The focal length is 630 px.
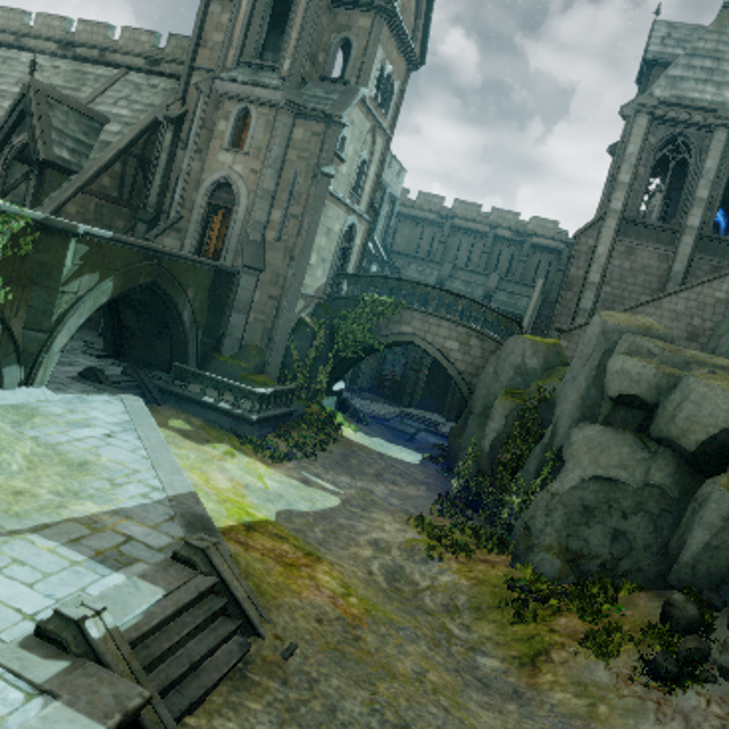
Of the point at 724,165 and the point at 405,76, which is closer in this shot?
the point at 724,165

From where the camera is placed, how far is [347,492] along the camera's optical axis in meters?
21.9

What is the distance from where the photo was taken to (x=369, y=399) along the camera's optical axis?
44.9 m

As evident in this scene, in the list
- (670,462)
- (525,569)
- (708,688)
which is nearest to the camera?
(708,688)

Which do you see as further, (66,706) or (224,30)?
(224,30)

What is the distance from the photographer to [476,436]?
85.1 ft

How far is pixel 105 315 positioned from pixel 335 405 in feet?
43.0

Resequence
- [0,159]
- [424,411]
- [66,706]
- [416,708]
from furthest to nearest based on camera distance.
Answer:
1. [424,411]
2. [0,159]
3. [416,708]
4. [66,706]

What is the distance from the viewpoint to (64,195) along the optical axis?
26.6 meters

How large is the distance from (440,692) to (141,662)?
557 centimetres

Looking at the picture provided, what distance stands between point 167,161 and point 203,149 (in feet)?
10.4

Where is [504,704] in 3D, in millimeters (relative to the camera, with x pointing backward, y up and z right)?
(-12433, -6446, 2643)

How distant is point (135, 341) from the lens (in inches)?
1018

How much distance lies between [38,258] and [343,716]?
43.6 ft

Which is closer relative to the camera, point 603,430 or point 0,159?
point 603,430

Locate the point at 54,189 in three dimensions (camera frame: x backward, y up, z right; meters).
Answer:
(-27.05, 7.71, -13.58)

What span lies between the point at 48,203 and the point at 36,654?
23433 mm

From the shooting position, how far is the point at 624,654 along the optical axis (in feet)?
44.9

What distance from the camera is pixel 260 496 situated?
18567 millimetres

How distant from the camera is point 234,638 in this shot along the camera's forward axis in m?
10.3

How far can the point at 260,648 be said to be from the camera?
1025 cm

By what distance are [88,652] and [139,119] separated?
28427 mm

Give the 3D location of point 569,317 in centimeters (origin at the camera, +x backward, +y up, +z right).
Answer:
(-3026, 227, 967)
